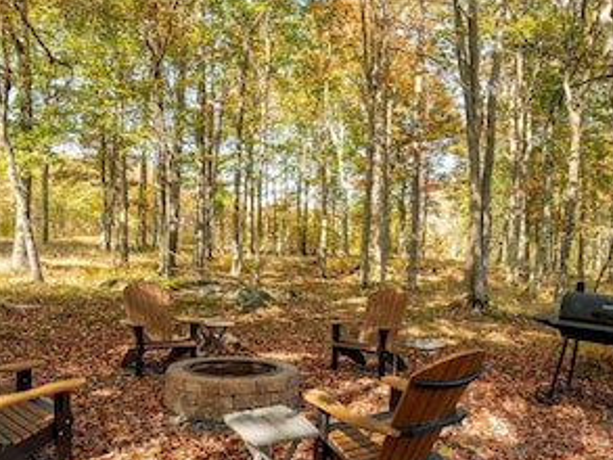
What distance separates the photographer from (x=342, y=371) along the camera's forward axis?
25.0 feet

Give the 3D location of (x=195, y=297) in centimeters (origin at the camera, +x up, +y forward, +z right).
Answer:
(-189, 1314, -305)

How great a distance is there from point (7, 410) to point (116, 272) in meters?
13.5

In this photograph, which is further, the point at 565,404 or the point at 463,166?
the point at 463,166

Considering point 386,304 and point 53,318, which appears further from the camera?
point 53,318

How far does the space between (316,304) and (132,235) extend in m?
35.2

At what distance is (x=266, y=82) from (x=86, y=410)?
15.0 meters

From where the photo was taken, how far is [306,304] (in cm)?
1441

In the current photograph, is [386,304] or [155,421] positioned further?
[386,304]

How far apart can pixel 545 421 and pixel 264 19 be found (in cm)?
1536

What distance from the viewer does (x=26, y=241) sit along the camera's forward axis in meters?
15.4

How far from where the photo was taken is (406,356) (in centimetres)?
873

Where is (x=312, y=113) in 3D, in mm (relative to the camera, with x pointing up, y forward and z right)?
(5782, 25295, 239)

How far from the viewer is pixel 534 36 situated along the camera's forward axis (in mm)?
19392

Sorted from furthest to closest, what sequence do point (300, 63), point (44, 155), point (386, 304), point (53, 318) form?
1. point (300, 63)
2. point (44, 155)
3. point (53, 318)
4. point (386, 304)

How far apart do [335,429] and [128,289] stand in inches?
167

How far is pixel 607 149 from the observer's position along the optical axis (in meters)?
22.7

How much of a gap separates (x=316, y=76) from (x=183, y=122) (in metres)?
7.24

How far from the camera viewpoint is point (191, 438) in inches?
189

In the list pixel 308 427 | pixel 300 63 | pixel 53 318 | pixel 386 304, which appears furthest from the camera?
pixel 300 63

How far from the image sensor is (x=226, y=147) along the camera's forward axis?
72.4ft

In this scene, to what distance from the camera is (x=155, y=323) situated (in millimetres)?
7442

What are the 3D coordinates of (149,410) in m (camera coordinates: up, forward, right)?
(-2.11, 5.51, -1.83)
